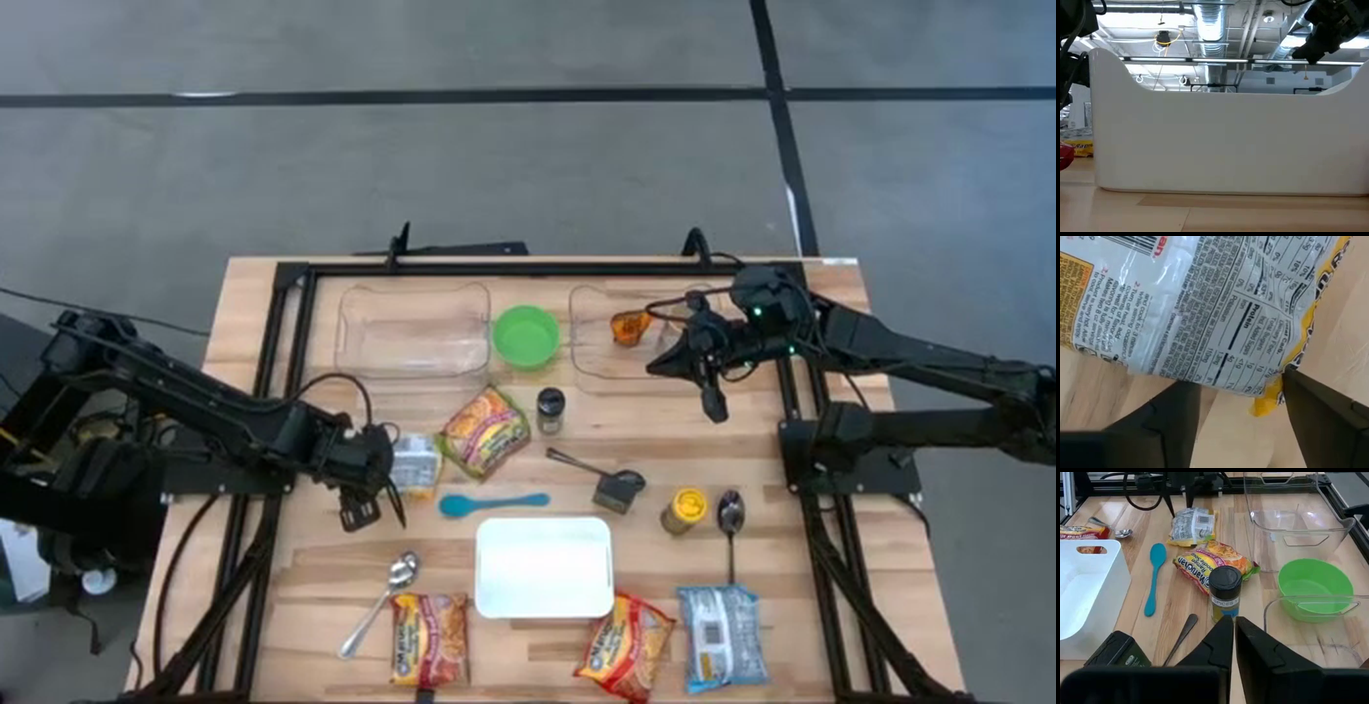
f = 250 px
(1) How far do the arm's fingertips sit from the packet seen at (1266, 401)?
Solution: 1.3 cm
